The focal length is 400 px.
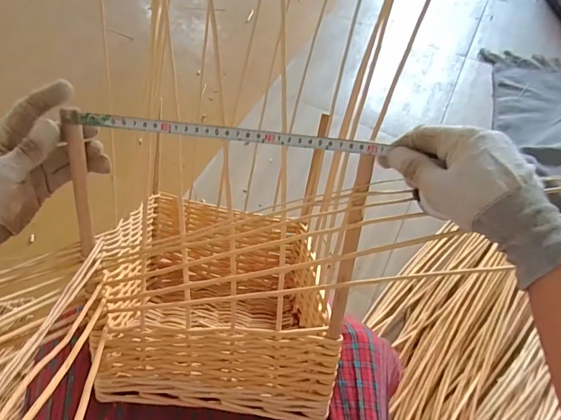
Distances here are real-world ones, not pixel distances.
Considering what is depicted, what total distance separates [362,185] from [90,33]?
1804mm

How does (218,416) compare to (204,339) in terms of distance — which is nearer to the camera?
(204,339)

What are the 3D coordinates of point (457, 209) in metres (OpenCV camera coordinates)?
(0.143, 0.001, 0.348)

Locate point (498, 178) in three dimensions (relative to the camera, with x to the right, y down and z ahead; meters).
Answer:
(0.165, -0.024, 0.328)

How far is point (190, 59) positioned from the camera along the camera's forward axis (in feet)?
5.129

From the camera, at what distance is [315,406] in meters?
0.503

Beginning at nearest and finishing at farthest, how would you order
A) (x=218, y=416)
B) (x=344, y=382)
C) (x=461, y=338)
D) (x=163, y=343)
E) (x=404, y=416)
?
(x=163, y=343) < (x=344, y=382) < (x=218, y=416) < (x=404, y=416) < (x=461, y=338)

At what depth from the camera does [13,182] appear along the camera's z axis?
343 millimetres

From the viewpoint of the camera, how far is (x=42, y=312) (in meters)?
0.388

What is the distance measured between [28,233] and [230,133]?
86.4 cm

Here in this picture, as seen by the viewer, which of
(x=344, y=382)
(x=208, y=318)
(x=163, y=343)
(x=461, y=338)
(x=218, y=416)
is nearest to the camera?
(x=163, y=343)

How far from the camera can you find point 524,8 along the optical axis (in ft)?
6.259

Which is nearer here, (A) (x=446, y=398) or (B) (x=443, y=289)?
(A) (x=446, y=398)

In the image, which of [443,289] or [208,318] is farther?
[443,289]

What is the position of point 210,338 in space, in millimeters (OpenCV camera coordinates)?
(-86, 157, 480)

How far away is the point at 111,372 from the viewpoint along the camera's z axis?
0.475 meters

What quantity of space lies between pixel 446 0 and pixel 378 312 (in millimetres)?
1511

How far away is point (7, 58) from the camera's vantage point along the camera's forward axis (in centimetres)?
161.7

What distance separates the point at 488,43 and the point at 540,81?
0.272 m

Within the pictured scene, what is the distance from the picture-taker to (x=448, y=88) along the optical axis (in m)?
1.550

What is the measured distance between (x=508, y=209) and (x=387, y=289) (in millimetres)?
780

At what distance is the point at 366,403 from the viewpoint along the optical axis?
0.521 meters

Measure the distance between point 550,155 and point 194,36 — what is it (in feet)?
4.230
